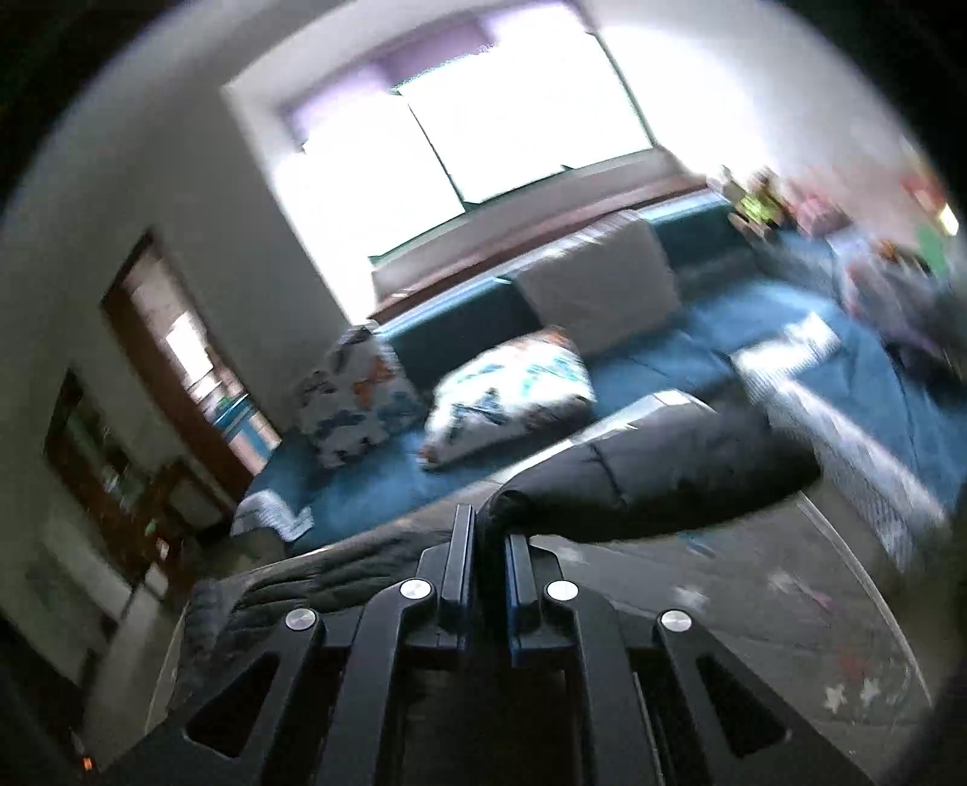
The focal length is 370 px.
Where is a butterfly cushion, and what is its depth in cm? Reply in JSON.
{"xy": [532, 383], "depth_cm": 117.0}
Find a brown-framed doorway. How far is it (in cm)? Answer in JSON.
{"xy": [169, 367], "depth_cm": 191.4}
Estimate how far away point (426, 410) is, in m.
1.600
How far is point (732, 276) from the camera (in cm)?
131.9
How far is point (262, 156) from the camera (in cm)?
119.7
